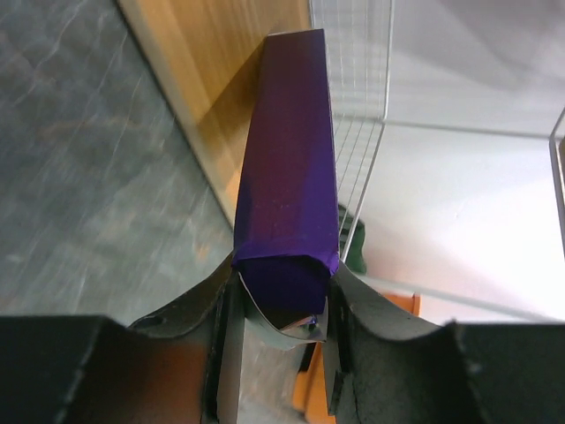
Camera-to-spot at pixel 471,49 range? 333 millimetres
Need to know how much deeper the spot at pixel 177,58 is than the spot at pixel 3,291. 42 millimetres
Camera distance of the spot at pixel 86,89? 135 millimetres
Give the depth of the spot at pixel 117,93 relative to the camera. 149 millimetres
